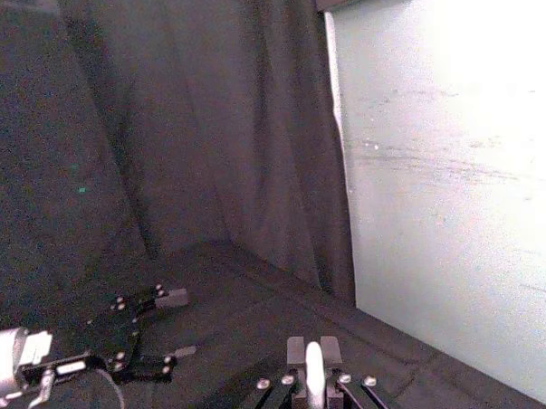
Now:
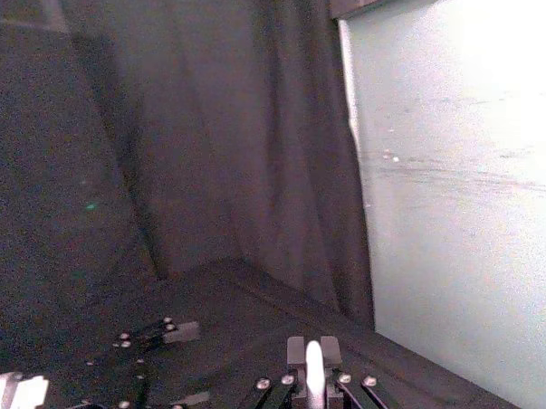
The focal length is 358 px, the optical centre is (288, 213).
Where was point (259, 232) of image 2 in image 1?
[246, 215]
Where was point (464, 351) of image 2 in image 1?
[436, 326]
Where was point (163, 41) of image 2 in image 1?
[153, 29]
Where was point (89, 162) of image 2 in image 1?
[82, 146]
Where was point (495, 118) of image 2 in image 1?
[466, 111]
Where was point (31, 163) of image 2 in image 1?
[25, 147]
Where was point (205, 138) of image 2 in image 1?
[195, 125]
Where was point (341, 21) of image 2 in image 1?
[327, 14]
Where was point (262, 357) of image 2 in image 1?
[248, 328]
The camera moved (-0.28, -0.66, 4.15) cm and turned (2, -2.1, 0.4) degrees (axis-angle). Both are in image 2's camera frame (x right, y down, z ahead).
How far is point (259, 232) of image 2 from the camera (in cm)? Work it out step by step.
Same point in image 1: (246, 215)
Lens distortion: small
Without the rotation = (246, 215) rotated by (-2, 2.1, -0.4) degrees = (259, 228)
Shift in y = 228 - 232 = -4 px, too small to triangulate
Depth by eye: about 84.5 cm
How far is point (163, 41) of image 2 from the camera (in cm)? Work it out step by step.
Same point in image 1: (153, 29)
Lens distortion: small
Without the rotation = (153, 29) rotated by (-2, 2.1, -0.4) degrees = (169, 48)
Shift in y = 48 - 41 = 7 px, too small to triangulate
Depth by eye: about 66.9 cm
